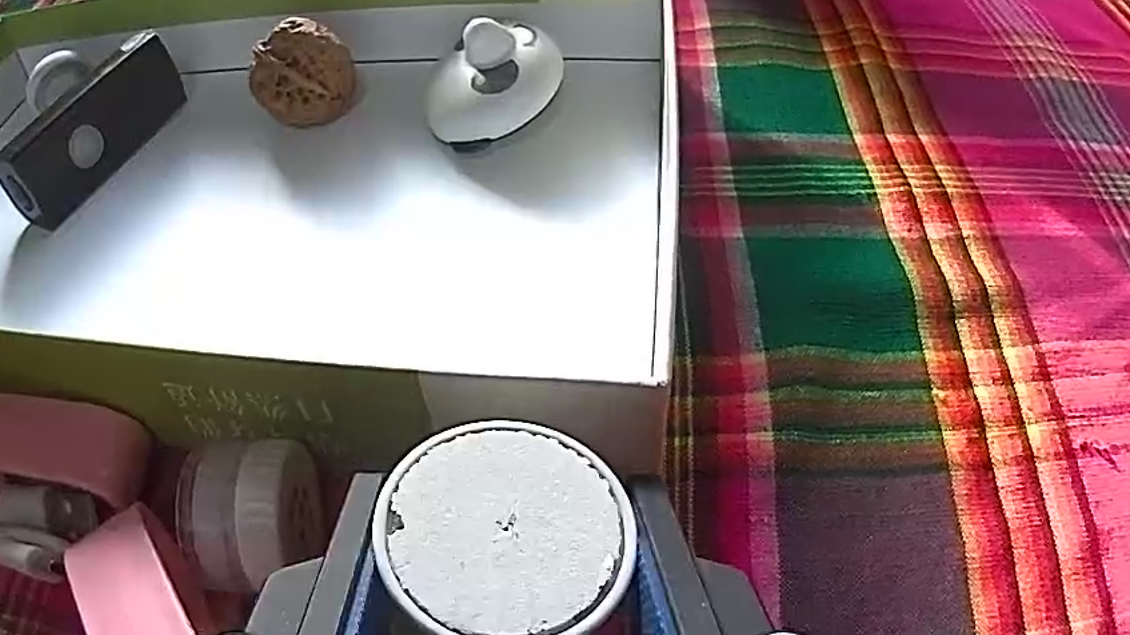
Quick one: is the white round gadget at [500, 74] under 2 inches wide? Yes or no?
yes
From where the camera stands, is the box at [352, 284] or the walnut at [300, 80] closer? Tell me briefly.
The box, it seems.
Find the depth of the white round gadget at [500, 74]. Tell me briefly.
Roughly 8.0 inches.
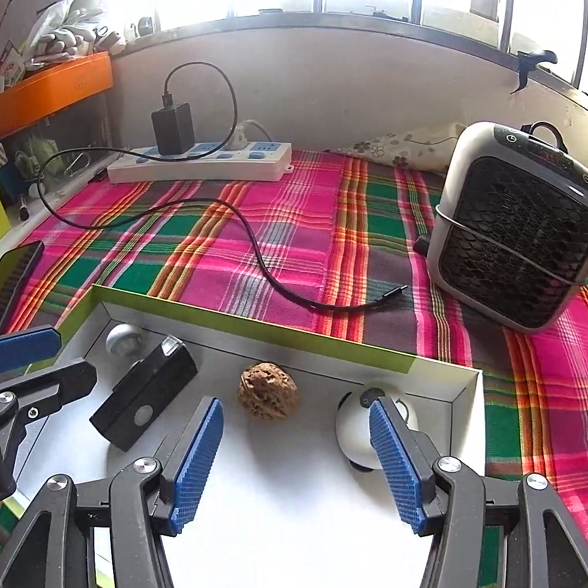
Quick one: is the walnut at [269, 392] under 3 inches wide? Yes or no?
yes
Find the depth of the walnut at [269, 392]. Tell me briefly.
Roughly 5.7 inches.
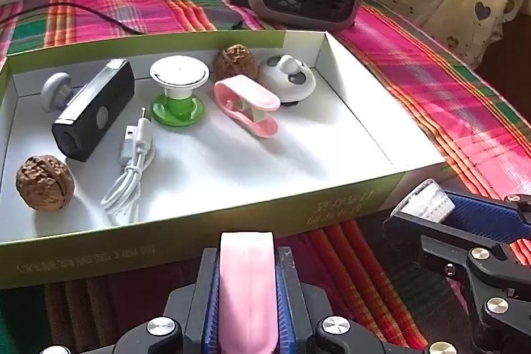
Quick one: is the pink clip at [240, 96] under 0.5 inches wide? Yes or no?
no
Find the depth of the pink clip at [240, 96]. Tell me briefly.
Roughly 7.9 inches.
